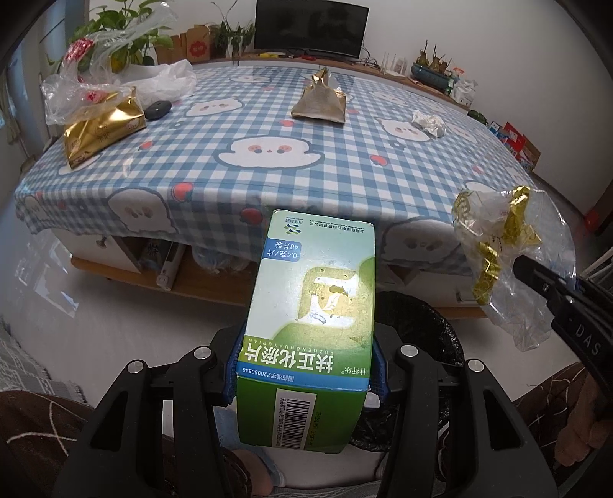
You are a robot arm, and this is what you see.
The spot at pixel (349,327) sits 8 cm from the camera.
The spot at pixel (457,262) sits 27 cm from the camera.
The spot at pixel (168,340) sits 54 cm from the camera.
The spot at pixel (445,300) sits 46 cm from the camera.
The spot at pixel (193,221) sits 24 cm from the camera.
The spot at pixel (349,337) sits 8 cm from the camera.
